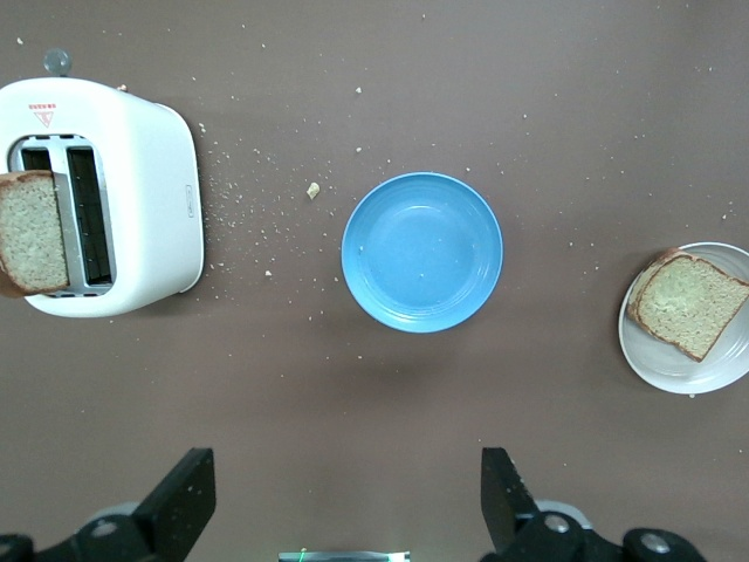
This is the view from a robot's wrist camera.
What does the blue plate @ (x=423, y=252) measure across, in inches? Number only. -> 7.8
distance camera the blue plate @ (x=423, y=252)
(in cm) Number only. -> 57.4
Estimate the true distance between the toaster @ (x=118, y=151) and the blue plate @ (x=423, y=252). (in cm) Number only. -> 34.5
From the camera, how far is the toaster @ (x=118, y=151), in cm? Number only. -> 41.1
